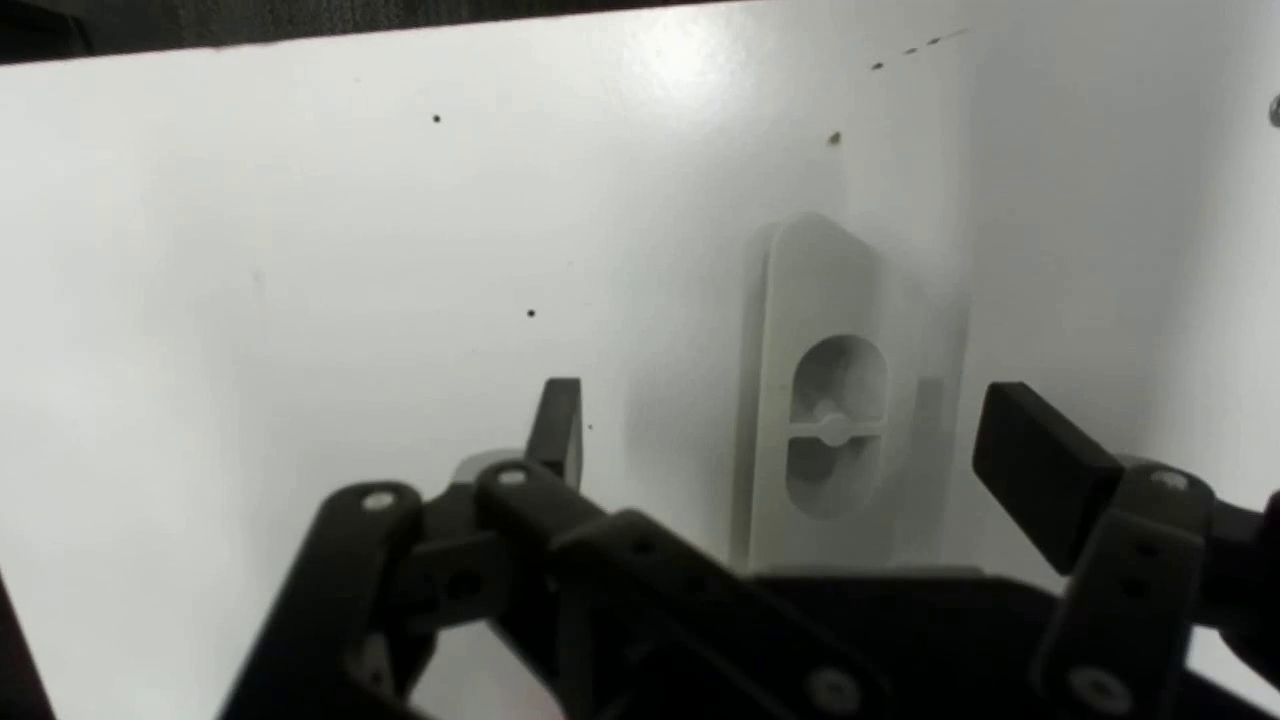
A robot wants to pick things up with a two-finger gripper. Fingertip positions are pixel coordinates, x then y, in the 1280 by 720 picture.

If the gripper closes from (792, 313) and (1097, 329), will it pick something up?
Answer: No

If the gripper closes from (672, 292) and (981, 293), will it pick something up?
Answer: Yes

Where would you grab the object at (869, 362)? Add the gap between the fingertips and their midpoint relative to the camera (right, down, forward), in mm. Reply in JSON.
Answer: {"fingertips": [[698, 383], [940, 382]], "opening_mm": 58, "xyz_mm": [42, 4, 170]}

